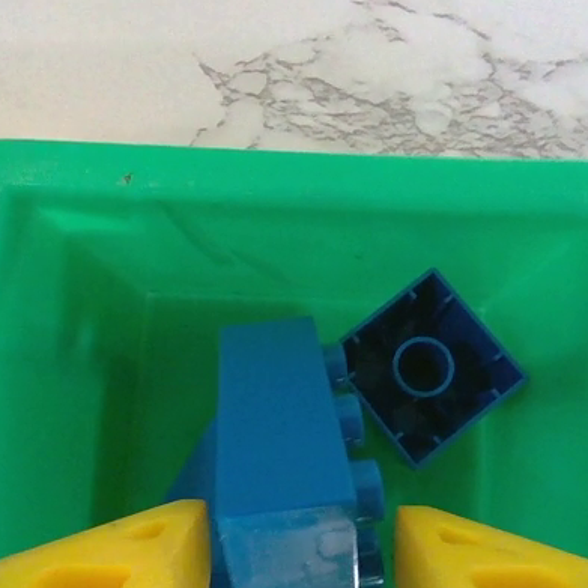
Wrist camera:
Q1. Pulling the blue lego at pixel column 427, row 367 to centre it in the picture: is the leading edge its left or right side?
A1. Left

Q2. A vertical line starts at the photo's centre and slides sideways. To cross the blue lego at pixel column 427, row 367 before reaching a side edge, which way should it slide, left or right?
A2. Right

